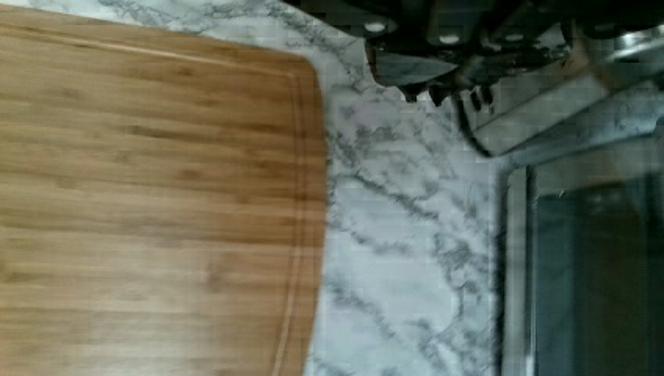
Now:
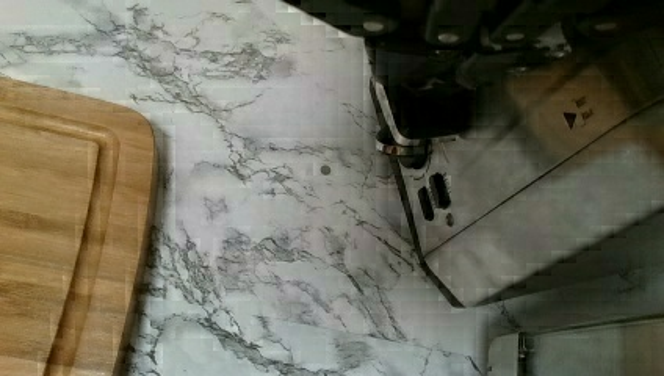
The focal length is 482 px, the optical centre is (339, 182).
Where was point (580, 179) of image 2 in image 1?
[565, 92]
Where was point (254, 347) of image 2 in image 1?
[382, 187]
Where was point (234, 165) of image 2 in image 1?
[352, 84]
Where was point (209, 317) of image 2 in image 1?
[356, 173]
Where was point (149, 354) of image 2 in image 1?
[332, 194]
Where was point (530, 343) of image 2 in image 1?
[532, 170]
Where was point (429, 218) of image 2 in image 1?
[478, 109]
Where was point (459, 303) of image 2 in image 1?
[491, 154]
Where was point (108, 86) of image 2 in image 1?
[271, 38]
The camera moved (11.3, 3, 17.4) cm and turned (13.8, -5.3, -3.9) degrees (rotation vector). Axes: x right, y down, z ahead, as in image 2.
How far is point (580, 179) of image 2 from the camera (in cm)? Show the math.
Same point in image 1: (565, 92)
Lens distortion: small
Corrected for the turn = (565, 92) rotated by (-13.8, 5.3, 3.9) degrees = (621, 225)
Shift in y = 225 - 179 = 46 px
Pixels from centre = 225 - 182 = 43 px
Depth = (focal length * move down - pixels from centre * move ahead) / shift = (482 * 3 - 43 * 17.4) / 46 = (1446 - 748.2) / 46 = 697.8 / 46 = 15.2 cm
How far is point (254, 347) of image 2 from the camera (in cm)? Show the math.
Same point in image 1: (382, 187)
Lens distortion: small
Corrected for the turn = (382, 187) rotated by (-13.8, 5.3, 3.9) degrees = (425, 311)
Shift in x = 425 - 254 = 171 px
Pixels from centre = 425 - 339 = 86 px
Depth = (focal length * move right - pixels from centre * move ahead) / shift = (482 * 11.3 - 86 * 17.4) / 171 = (5446.6 - 1496.4) / 171 = 3950.2 / 171 = 23.1 cm
